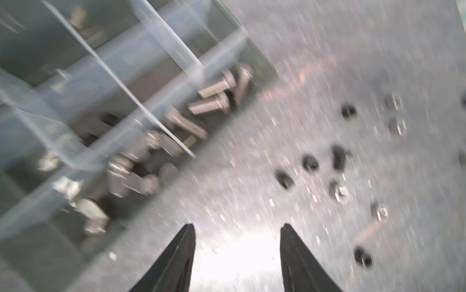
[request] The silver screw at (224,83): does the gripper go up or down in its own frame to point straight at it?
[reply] up
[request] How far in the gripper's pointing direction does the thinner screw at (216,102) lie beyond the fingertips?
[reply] approx. 14.9 cm
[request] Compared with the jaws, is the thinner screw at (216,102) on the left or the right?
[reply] left
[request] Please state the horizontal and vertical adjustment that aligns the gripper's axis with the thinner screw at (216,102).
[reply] left: 2.3 cm, up: 3.4 cm
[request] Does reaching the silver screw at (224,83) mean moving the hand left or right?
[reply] left
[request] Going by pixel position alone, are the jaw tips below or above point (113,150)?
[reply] below
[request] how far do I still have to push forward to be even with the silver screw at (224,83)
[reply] approx. 16.5 cm
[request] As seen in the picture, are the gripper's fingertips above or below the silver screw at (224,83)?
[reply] below
